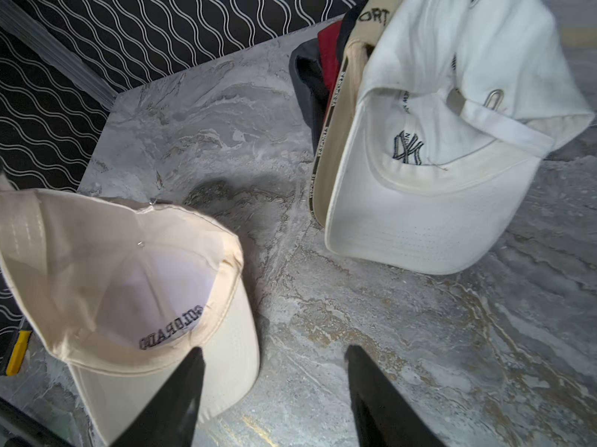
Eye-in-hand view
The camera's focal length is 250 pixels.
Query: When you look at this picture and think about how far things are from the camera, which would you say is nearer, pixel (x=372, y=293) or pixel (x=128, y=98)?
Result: Pixel (x=372, y=293)
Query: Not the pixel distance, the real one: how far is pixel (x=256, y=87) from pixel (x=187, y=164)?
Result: 0.199 meters
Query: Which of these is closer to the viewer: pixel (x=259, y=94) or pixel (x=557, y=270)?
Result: Pixel (x=557, y=270)
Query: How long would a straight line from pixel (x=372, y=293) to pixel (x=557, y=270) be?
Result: 0.163 meters
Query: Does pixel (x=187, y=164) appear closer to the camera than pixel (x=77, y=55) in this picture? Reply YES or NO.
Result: YES
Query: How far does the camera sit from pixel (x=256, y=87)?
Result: 0.491 meters
